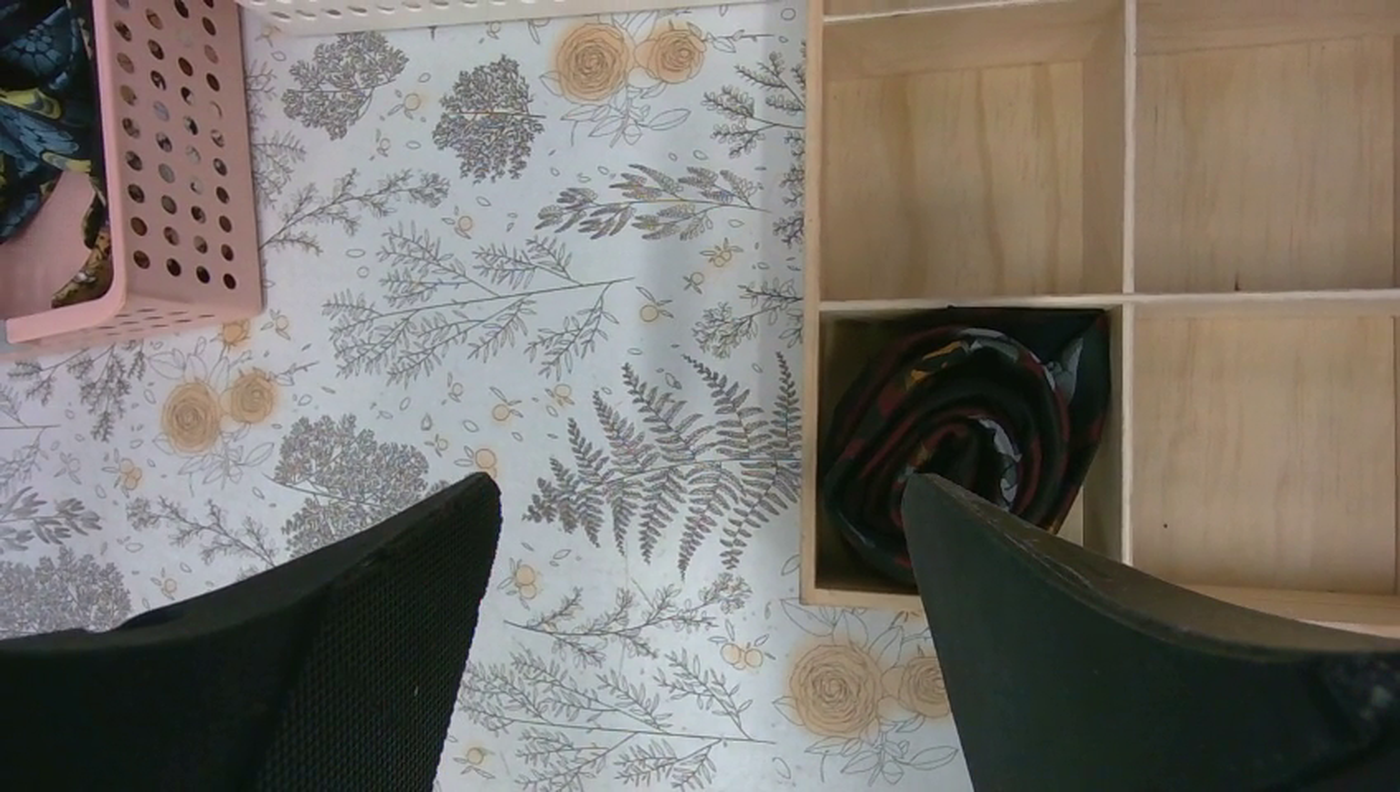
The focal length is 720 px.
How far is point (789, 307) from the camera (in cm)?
32.1
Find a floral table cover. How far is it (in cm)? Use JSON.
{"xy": [527, 325], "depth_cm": 34.8}
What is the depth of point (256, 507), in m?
0.38
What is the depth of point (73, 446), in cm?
40.4
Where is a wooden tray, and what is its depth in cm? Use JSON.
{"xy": [1120, 155], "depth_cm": 25.3}
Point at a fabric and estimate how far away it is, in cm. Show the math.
Position in the image: (974, 405)
Edge pixels: (822, 446), (1097, 446)
Size in pixels = 1097 - 822 = 275 px
Physical size: about 9.6 cm
Distance from the camera = focal length * physical size / size in pixels = 720 * 9.6 / 275 = 25.1 cm
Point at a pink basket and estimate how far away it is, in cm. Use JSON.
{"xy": [187, 281], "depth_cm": 33.0}
